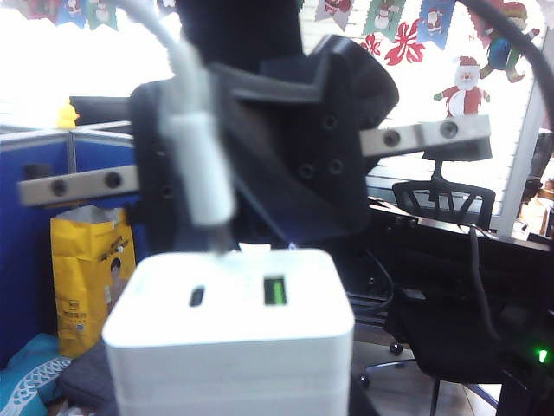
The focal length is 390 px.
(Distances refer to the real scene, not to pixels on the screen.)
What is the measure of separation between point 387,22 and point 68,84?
1612mm

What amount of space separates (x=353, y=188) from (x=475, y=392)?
203.9 cm

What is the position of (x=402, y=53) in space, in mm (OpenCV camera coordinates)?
(524, -694, 1760)

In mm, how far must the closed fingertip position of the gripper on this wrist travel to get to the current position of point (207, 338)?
31

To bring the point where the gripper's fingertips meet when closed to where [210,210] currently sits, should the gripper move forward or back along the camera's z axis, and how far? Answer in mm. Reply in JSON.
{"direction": "back", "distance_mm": 24}

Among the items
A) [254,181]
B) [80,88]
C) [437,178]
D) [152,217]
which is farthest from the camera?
[80,88]

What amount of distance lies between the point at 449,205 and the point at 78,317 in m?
1.632

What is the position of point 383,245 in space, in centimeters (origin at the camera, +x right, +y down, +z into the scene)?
(6.6, 2.4, 26.3)

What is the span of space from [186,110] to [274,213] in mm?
40

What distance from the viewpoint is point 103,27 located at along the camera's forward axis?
1.992 m

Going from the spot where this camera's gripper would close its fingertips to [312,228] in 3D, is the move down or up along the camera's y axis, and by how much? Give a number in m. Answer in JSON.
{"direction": "up", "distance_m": 0.032}

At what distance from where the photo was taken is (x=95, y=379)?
0.648m

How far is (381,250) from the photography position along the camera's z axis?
0.261 m

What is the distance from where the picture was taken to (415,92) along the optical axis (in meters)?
1.797

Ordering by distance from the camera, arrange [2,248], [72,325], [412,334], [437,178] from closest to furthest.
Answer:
1. [2,248]
2. [72,325]
3. [412,334]
4. [437,178]

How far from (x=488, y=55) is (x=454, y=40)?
16.0cm

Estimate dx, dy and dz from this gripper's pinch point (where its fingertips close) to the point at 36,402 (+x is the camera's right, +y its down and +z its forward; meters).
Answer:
(-0.043, 0.003, -0.012)

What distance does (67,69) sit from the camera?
2.048m

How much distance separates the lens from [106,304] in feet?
2.561

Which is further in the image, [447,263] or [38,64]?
[38,64]

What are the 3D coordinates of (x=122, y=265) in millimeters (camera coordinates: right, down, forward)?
(-339, 118, 826)

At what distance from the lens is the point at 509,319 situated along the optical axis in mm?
296

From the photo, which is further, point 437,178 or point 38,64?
point 38,64

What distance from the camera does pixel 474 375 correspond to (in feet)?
4.801

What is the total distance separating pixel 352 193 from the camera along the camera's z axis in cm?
13.8

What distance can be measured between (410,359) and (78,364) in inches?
70.41
